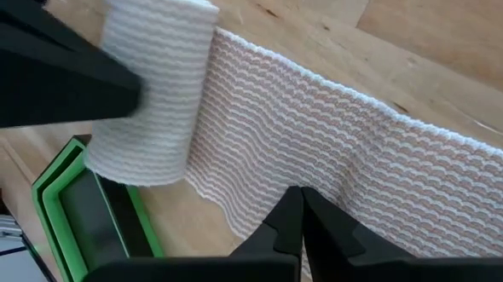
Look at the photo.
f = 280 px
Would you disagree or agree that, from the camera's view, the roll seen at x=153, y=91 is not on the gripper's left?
disagree
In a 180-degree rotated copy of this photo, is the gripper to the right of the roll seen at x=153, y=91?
no
